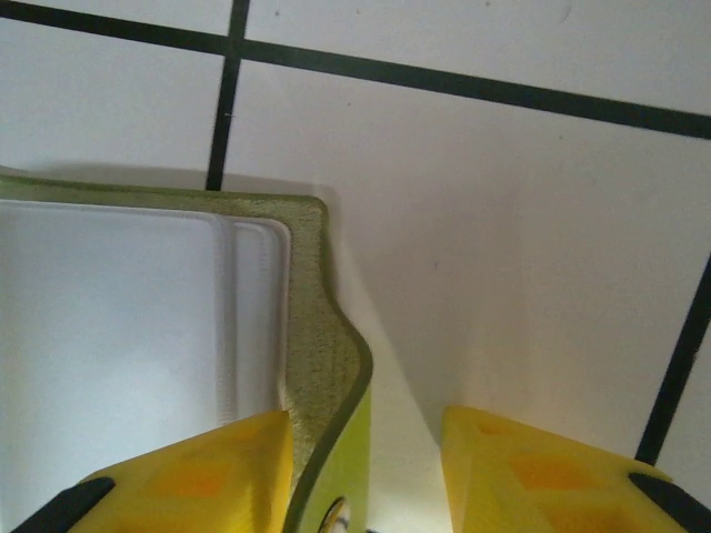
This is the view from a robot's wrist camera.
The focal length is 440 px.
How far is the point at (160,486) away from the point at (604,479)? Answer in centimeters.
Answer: 6.5 centimeters
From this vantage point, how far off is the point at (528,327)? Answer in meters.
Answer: 0.087 meters
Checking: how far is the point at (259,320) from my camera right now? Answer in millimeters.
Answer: 97 millimeters
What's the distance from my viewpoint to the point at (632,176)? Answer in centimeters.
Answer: 7.9 centimeters
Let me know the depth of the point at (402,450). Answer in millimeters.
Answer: 96 millimeters
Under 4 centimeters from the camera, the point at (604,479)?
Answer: No
